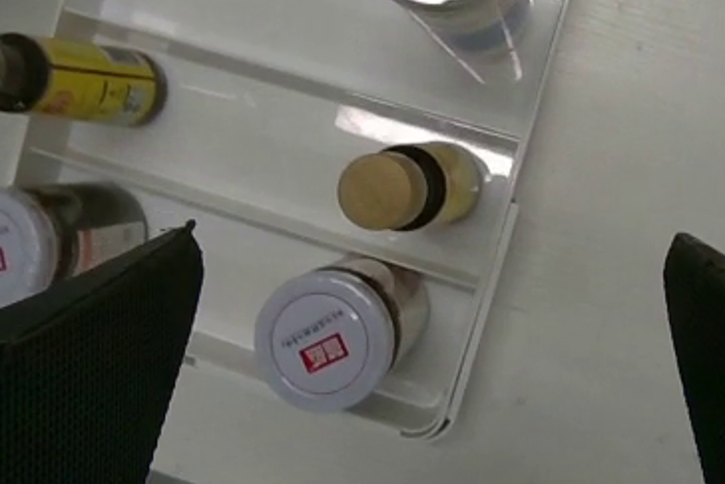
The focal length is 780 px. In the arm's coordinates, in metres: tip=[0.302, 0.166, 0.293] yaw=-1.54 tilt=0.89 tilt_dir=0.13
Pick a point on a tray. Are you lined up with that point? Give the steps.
Tray: at (439, 335)
Spot straight below the gripper: (513, 192)
Error right in the picture: about -0.043 m
Error up in the picture: about -0.082 m
Picture right, in the arm's axes = (cos(yaw), sin(yaw)) = (cos(-1.54), sin(-1.54)) = (0.031, -1.000)
Picture up, in the arm's axes = (-sin(yaw), cos(yaw)) = (1.000, 0.031)
Move = error right * picture right + error up * picture up = -0.043 * (0.031, -1.000) + (-0.082) * (1.000, 0.031) = (-0.083, 0.040) m
Target = tip + move = (0.302, 0.166) + (-0.083, 0.040) = (0.219, 0.206) m
Distance to move = sqrt((-0.083)^2 + 0.040^2) = 0.092 m
Lined up (within 0.02 m)? 0.092 >= 0.02, so no
